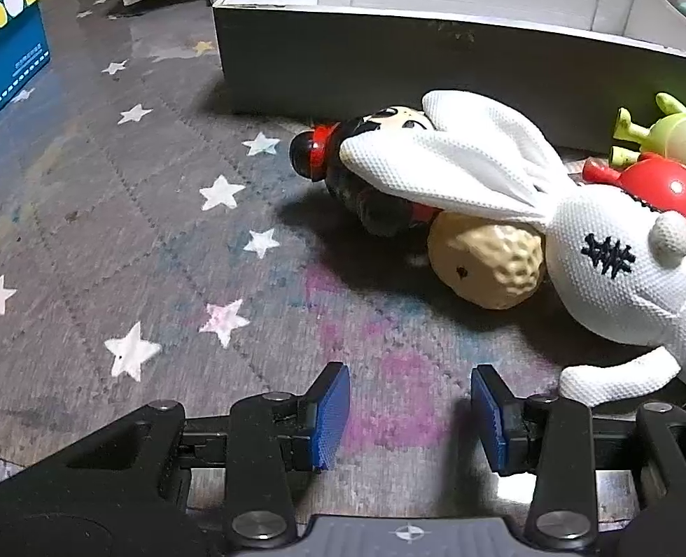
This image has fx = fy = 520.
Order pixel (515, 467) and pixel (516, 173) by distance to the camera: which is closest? Between pixel (516, 173) and pixel (515, 467), the nearer to the camera turns out to be pixel (515, 467).
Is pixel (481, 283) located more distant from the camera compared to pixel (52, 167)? No
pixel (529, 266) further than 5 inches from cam Yes
